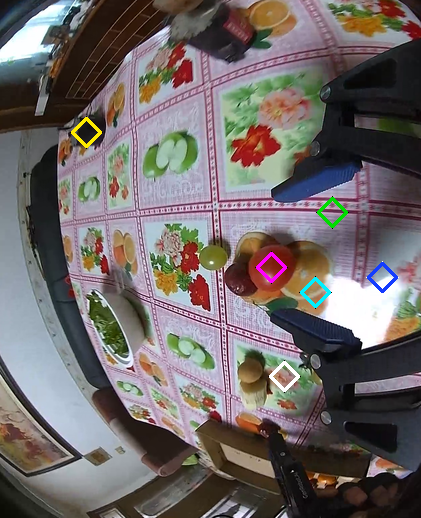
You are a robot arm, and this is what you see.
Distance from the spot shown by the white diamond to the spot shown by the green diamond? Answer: About 6.3in
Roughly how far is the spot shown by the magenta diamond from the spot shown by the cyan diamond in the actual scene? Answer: About 1.7in
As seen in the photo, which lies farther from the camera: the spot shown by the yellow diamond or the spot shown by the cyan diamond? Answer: The spot shown by the yellow diamond
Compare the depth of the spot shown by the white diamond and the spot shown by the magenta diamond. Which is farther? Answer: The spot shown by the white diamond
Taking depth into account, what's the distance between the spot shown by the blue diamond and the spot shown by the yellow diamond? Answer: About 17.0in
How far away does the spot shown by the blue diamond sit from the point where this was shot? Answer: About 4.1in
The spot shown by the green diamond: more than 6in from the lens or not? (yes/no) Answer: No
